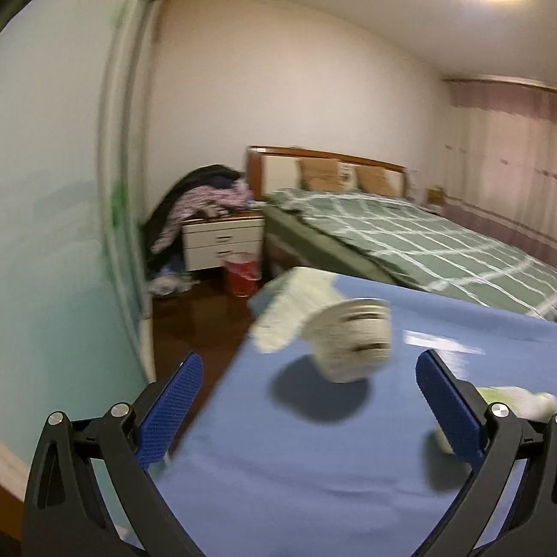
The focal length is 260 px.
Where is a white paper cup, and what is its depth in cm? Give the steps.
Position in the image: (347, 335)
Opposite edges: (338, 303), (366, 376)
Apparent size = √((366 - 338)² + (376 - 303)²) = 78 px
Real size ≈ 6.7 cm
Depth = focal length · real size / apparent size = 260 · 6.7 / 78 = 22.3 cm
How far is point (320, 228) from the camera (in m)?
1.495
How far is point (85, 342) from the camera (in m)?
0.346
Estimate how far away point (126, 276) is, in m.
1.094
